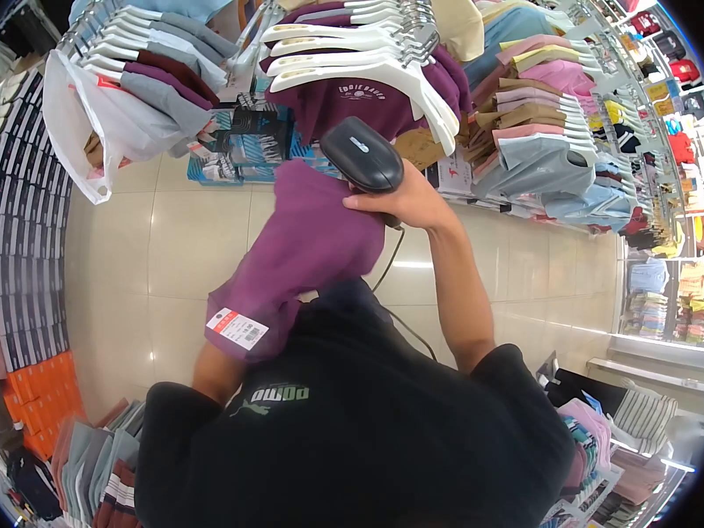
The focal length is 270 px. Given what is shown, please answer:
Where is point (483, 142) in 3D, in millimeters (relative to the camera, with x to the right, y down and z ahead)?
(467, -421, 800)

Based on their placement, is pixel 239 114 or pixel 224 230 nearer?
pixel 239 114

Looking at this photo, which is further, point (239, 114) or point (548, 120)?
point (239, 114)

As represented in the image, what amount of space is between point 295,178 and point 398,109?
416mm

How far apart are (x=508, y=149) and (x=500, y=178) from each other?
0.178 metres

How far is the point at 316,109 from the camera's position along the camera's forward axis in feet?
1.894

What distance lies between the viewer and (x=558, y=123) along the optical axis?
51.1 cm

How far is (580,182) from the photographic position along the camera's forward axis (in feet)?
2.146

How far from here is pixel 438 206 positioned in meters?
0.312

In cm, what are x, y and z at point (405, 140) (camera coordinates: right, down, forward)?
(19.0, -42.8, 85.9)

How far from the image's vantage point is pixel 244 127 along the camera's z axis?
0.896 meters

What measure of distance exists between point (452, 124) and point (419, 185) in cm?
27.0

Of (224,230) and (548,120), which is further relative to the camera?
(224,230)

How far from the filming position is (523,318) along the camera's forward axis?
173.7cm

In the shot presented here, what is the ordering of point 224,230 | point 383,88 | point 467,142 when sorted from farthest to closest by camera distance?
point 224,230
point 467,142
point 383,88

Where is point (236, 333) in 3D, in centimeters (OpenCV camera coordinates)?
(-15.7, 9.5, 33.6)

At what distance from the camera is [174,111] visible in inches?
15.01

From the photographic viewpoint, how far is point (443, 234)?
0.332m

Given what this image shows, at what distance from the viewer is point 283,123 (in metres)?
0.924

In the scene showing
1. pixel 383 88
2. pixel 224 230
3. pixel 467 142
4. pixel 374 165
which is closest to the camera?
pixel 374 165

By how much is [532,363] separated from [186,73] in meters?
2.692

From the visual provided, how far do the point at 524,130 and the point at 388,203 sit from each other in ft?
1.886

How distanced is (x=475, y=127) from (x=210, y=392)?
3.583 feet
